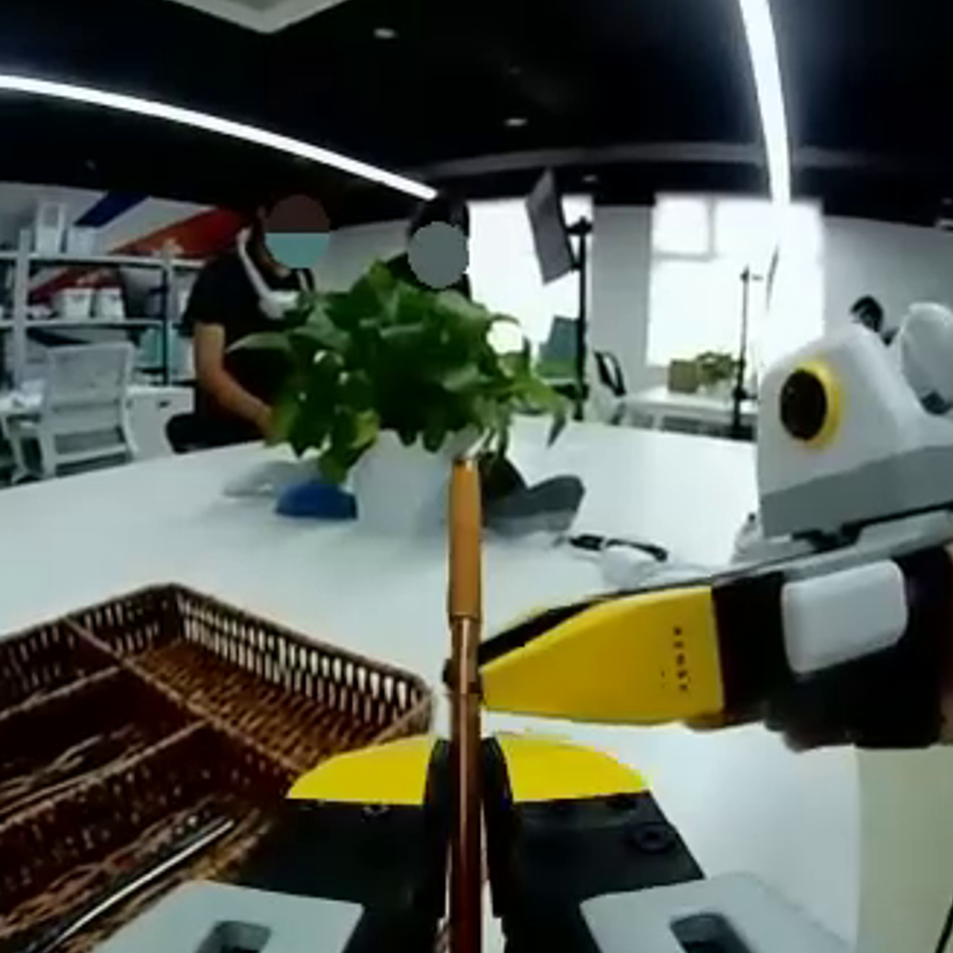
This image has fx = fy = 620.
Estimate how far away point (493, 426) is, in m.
0.67
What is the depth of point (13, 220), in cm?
338.6
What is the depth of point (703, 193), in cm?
439.1
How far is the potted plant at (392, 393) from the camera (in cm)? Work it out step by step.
Real span ≈ 26.2 cm
Opposite edges: (311, 454), (495, 316)
Apparent span = sqrt((495 - 311)^2 + (454 - 316)^2) = 230 px
Distance = focal length * real span / apparent span = 620 * 26.2 / 230 = 70.6 cm
